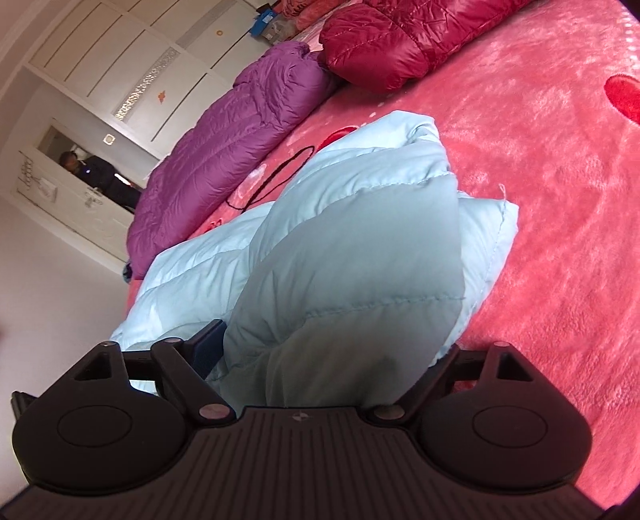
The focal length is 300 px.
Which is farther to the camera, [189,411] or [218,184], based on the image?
[218,184]

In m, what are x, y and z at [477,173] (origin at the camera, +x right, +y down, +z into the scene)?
(0.095, -0.049, 0.145)

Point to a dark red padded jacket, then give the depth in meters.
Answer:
(396, 40), 0.198 meters

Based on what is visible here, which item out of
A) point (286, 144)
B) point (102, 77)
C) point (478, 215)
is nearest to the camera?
point (478, 215)

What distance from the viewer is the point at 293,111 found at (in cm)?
36.6

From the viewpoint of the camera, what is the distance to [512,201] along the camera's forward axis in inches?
4.68

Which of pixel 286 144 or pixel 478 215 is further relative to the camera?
pixel 286 144

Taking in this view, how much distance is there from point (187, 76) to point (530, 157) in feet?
8.120

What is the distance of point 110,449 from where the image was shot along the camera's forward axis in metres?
0.038

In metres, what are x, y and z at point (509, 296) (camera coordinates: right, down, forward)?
(0.082, 0.016, 0.102)

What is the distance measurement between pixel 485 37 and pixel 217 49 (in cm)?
242.9

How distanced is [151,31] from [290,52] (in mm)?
2261

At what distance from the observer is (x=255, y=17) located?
1875mm

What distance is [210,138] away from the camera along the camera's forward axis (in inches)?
17.60

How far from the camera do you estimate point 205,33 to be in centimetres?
176.4

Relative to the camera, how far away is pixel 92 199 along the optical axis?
83.67 inches

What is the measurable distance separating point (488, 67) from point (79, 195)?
298.2 centimetres

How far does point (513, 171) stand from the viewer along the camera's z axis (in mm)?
126
